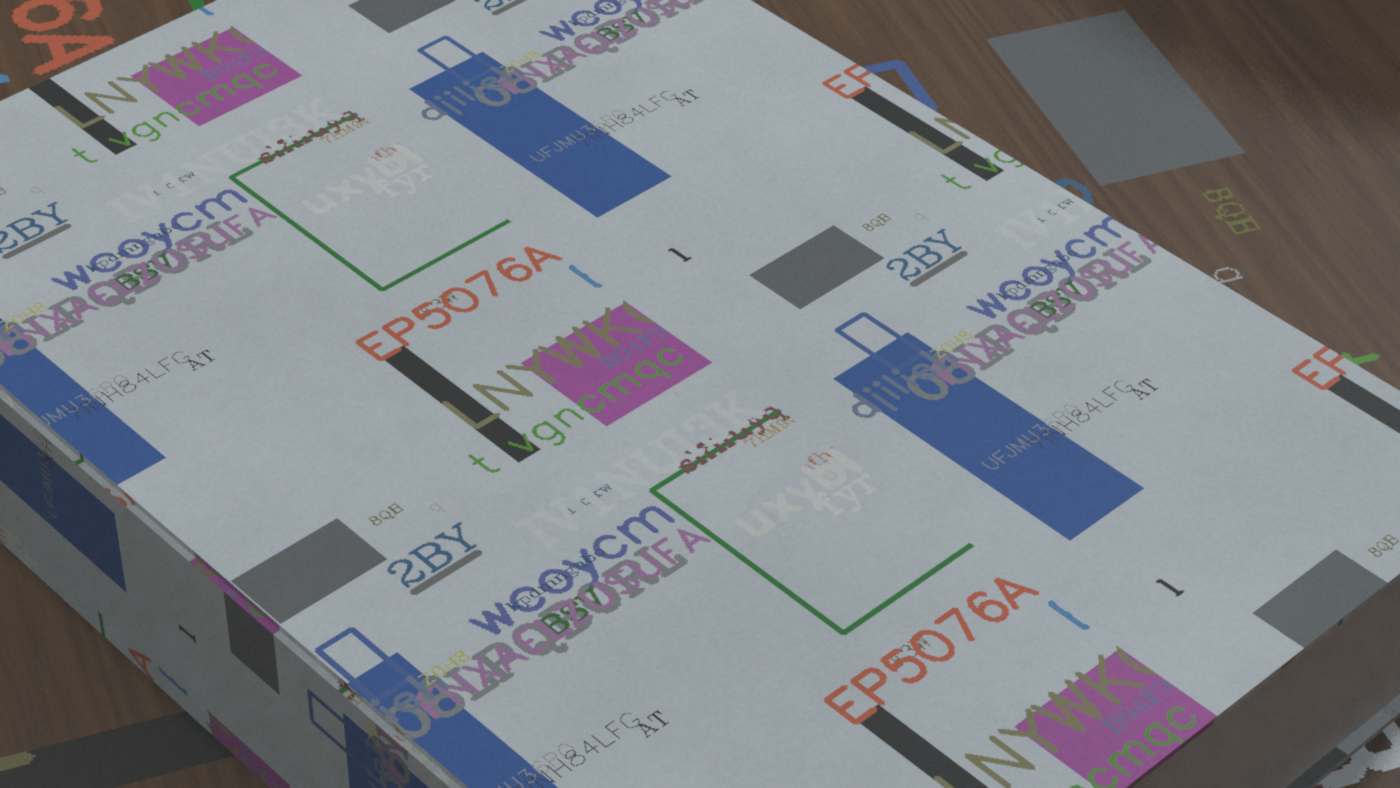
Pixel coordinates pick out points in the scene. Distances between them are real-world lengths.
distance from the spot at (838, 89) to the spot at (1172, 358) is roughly 7.5 centimeters
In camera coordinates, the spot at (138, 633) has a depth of 40.6 centimeters.
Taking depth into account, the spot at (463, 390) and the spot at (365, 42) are 8.2 centimeters apart.
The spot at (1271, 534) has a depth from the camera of 38.8 centimeters.
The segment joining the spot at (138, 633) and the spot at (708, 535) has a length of 8.0 centimeters.
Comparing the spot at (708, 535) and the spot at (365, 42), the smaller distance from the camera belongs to the spot at (708, 535).
